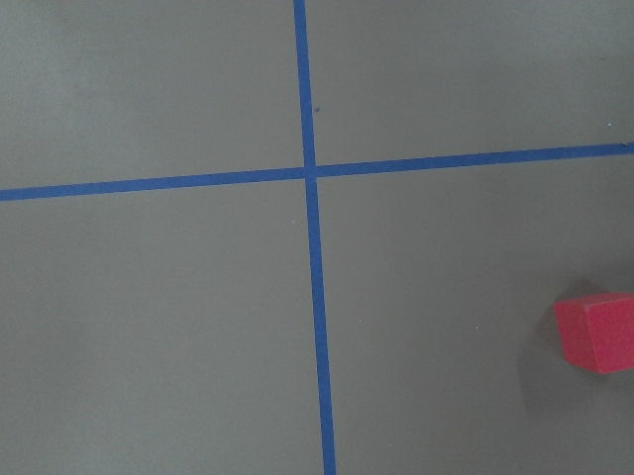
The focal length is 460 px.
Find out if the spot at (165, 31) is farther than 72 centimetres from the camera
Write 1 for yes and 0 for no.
0
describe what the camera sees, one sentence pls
A gray surface is divided by two crossing blue lines, with a pinkish-red block partly cut off at the right edge.
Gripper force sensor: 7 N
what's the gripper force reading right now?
The gripper force sensor reads 7 N.
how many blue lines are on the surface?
Two blue lines
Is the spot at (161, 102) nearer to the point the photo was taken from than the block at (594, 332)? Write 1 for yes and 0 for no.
0
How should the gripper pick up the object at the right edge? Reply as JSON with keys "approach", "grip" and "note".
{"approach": "move right to bring it fully into view, then come down from above", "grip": "close on two opposite flat sides", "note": "line the jaws up with its faces first"}
